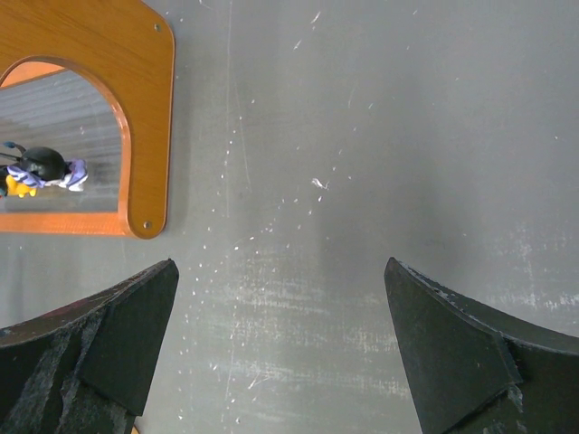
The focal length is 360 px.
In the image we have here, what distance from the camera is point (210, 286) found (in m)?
0.28

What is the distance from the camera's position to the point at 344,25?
0.24m

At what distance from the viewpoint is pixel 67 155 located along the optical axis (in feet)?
1.22

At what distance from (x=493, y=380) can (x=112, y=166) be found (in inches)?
13.59

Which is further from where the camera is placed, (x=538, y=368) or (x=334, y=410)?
(x=334, y=410)

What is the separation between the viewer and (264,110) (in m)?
0.27

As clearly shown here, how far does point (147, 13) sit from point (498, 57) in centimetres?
25.9

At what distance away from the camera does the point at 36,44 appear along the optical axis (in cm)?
21.0

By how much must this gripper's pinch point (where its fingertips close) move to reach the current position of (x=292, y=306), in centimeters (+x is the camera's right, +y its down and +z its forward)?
(0.6, 4.0, 10.0)

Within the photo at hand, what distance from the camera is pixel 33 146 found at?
0.40 metres

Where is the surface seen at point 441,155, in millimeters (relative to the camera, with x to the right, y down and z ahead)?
(91, -39, 212)

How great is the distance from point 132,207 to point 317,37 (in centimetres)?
18.8

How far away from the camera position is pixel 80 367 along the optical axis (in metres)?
0.08

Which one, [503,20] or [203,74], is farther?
[203,74]

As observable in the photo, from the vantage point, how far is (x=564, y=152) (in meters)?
0.18

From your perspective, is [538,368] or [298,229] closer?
[538,368]

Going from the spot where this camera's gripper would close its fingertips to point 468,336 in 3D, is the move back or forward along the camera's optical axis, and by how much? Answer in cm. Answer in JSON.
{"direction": "back", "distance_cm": 6.5}

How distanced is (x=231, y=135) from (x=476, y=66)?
17.5cm

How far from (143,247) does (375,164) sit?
0.22 meters

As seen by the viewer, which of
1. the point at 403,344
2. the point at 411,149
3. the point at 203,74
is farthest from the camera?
the point at 203,74

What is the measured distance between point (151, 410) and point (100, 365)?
258 mm

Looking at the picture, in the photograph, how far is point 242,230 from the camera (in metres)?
0.27

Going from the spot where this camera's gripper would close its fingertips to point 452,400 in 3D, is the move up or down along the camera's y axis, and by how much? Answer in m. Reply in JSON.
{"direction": "down", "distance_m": 0.027}

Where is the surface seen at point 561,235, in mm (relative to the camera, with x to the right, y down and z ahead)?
(142, 8, 183)

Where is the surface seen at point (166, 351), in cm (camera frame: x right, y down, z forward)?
(-10.4, 11.1, 29.8)

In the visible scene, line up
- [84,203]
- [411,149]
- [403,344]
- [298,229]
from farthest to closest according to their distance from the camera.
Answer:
[84,203] > [298,229] > [411,149] > [403,344]

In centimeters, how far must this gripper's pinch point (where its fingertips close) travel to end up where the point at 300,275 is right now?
10.1
